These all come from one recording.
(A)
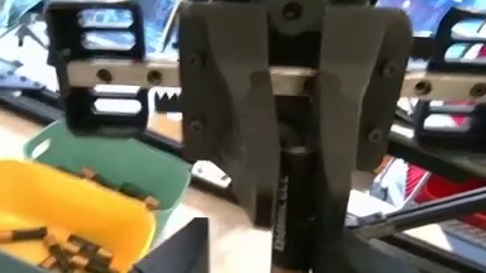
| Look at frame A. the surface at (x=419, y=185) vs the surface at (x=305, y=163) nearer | The surface at (x=305, y=163) |
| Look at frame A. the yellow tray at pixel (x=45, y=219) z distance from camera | 361 millimeters |
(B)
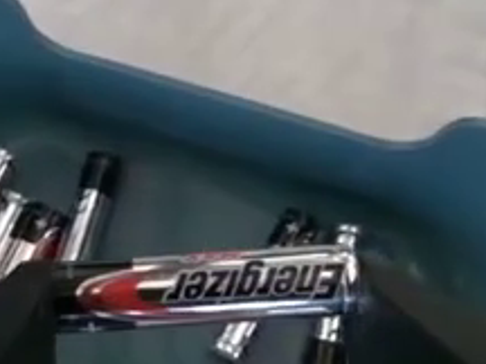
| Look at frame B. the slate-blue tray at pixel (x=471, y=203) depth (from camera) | 172 millimeters |
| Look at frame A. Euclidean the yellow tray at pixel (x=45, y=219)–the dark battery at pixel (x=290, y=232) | 332 millimeters |
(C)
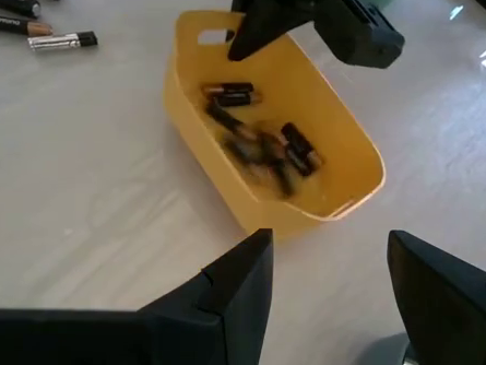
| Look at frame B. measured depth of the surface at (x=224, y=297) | 100 millimeters |
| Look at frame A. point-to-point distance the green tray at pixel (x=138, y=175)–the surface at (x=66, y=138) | 88 millimeters |
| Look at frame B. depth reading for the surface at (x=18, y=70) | 189 millimeters |
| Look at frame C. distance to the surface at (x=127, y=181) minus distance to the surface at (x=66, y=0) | -46 millimeters |
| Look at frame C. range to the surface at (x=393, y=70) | 349 millimeters |
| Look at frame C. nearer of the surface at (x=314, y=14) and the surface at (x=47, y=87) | The surface at (x=314, y=14) |
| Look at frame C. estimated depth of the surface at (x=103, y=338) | 37 millimeters |
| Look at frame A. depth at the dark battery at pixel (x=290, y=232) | 98 millimeters |
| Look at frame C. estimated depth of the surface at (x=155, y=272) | 233 millimeters |
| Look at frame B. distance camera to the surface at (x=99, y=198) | 197 millimeters |
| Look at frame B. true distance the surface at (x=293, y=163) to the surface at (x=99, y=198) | 53 millimeters |
